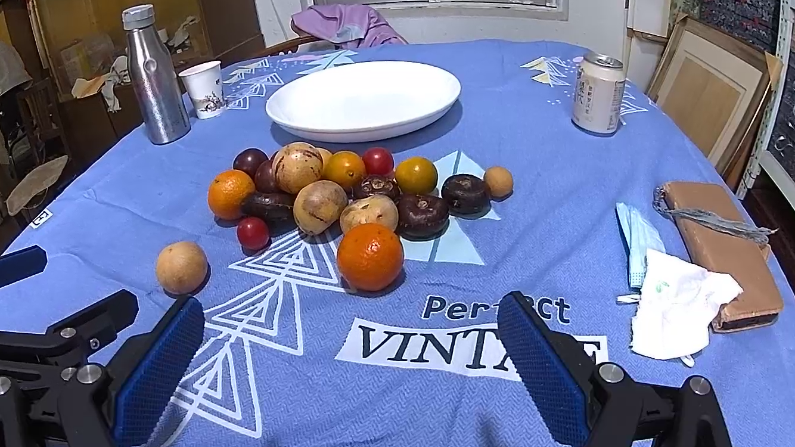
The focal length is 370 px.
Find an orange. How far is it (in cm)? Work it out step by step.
Position in the image: (371, 250)
Endpoints: (355, 287), (385, 227)
Span in the image = sqrt((385 - 355)^2 + (287 - 227)^2) = 67 px
True span: about 4.5 cm
Depth = focal length * true span / span in the image = 370 * 4.5 / 67 = 24.9 cm
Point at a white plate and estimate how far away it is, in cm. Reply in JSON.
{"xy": [374, 99], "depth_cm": 51.7}
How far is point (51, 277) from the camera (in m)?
0.286
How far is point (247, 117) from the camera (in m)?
0.551
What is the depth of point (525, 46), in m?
0.673
